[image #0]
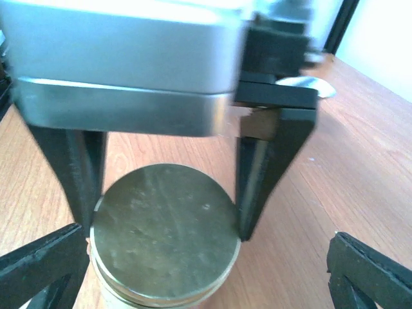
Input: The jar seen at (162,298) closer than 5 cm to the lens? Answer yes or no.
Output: no
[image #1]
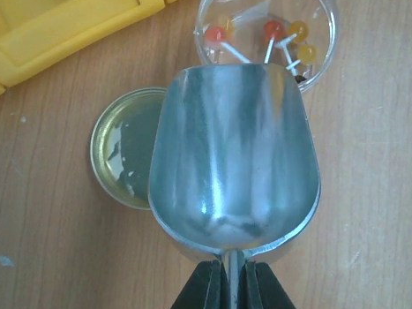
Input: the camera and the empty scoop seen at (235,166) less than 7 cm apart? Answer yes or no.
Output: no
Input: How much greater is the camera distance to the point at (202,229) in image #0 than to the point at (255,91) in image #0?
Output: about 3.2 cm
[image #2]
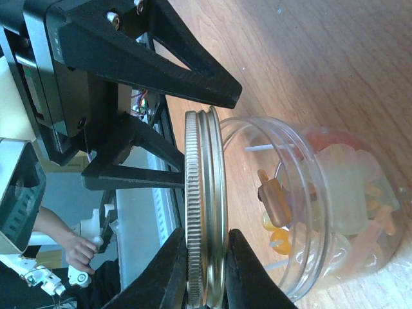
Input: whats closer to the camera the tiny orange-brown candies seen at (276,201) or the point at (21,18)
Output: the point at (21,18)
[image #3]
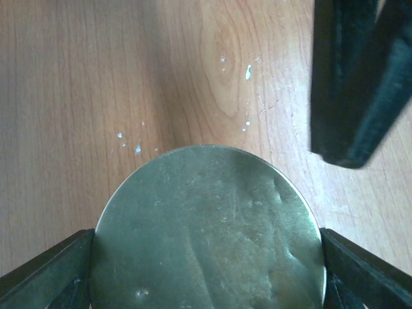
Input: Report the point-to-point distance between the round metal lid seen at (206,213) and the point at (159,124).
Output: about 9.1 cm
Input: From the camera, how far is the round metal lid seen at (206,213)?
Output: about 8.9 cm
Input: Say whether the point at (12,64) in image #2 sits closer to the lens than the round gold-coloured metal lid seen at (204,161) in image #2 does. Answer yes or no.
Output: no
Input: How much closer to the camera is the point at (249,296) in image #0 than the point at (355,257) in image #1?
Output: 5.3 cm
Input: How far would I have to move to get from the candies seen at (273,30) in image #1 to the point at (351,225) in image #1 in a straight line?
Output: about 14.7 cm
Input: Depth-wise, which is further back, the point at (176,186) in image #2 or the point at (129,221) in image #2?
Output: the point at (129,221) in image #2
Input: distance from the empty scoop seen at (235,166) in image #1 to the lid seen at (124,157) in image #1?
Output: about 15.5 cm
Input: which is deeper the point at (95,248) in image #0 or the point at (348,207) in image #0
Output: the point at (348,207) in image #0
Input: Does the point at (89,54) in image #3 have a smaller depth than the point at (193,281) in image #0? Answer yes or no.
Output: no
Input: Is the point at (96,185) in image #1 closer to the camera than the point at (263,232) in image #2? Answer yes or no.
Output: no
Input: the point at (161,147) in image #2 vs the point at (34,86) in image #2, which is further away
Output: the point at (161,147) in image #2
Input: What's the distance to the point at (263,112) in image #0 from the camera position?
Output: about 13.2 cm
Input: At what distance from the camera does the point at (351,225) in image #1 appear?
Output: about 23.5 cm
